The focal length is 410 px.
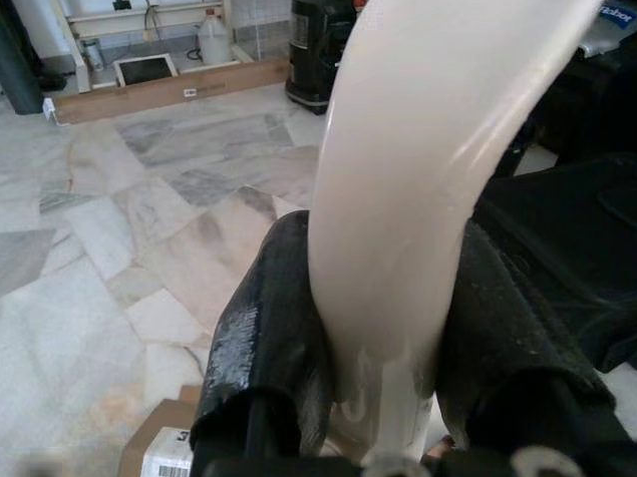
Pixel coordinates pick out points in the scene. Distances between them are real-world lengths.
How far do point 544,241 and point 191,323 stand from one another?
75.5 centimetres

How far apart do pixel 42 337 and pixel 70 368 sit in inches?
4.57

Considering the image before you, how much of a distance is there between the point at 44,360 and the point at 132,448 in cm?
33.7

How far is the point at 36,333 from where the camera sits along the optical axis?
896 mm

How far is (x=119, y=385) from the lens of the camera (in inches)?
31.97

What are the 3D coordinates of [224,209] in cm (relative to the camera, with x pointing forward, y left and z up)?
(117.3, 27.3, 8.4)

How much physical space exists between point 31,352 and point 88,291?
6.61 inches

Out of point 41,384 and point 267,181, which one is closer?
point 41,384

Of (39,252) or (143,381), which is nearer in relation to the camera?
(143,381)

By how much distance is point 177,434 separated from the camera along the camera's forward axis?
69.2 centimetres

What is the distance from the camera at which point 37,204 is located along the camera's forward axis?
1.198 meters

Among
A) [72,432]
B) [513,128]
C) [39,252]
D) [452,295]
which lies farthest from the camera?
[39,252]

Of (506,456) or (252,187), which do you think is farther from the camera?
(252,187)

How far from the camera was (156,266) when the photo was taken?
3.349 ft

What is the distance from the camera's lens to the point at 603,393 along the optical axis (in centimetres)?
7.6

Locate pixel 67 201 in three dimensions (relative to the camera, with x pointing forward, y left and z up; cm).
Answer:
(120.7, 75.0, 11.0)

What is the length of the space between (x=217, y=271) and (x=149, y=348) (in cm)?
23.6

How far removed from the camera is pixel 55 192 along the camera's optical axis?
123.5cm

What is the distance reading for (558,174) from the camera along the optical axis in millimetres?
908

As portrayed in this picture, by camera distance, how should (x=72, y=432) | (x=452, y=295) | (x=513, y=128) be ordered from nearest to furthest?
(x=452, y=295), (x=513, y=128), (x=72, y=432)

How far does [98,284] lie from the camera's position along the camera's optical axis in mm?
983

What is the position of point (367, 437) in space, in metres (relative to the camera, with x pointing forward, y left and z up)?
(0.080, -0.010, -0.039)

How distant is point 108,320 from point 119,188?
1.627ft
